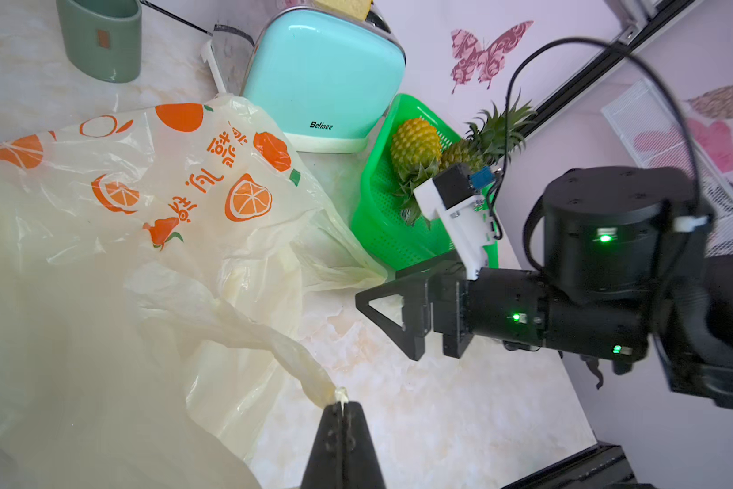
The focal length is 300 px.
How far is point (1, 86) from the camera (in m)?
0.312
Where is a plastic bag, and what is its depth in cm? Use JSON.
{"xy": [127, 205], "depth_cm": 28.7}
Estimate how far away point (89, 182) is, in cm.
27.4
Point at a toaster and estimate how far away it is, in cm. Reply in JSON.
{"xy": [313, 63], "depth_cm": 37.5}
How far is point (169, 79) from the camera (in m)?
0.430
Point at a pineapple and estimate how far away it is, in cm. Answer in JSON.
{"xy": [415, 142], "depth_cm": 56.0}
